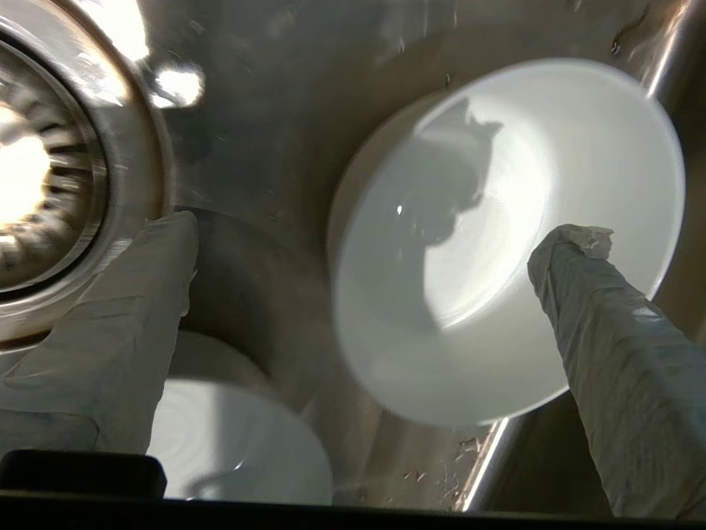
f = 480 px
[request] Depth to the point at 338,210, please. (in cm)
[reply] Roughly 17.5 centimetres from the viewpoint.
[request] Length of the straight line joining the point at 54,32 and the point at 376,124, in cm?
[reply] Close to 10.2 centimetres.
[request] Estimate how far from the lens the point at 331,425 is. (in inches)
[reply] The depth is 8.4 inches.
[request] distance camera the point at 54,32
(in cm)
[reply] The point at 54,32 sits about 12.7 centimetres away.
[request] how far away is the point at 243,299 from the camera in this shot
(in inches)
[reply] It's 7.0 inches away.
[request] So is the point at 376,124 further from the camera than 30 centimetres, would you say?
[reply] no
